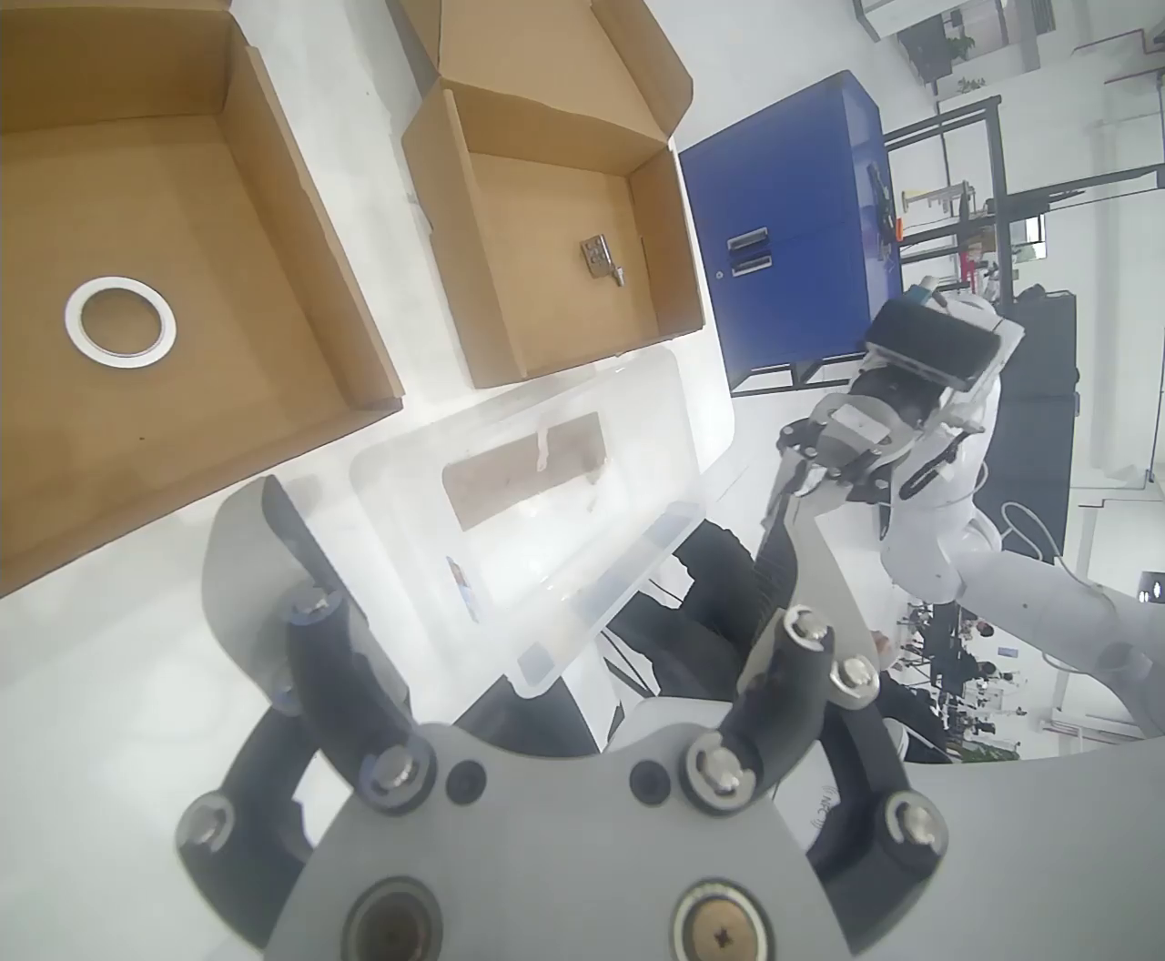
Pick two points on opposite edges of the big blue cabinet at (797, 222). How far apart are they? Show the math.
Actual span ≈ 64.7 cm
Opposite edges: (772, 103), (827, 361)
Span in the image = √((827 − 772)² + (361 − 103)²) = 264 px
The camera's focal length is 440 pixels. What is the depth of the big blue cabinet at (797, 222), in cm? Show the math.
Depth = focal length × actual span / span in the image = 440 × 64.7 / 264 = 107.8 cm
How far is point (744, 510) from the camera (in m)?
2.523
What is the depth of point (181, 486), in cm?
23.7
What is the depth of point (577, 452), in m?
0.489
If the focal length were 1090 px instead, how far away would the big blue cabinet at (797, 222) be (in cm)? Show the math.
Depth = focal length × actual span / span in the image = 1090 × 64.7 / 264 = 267.1 cm
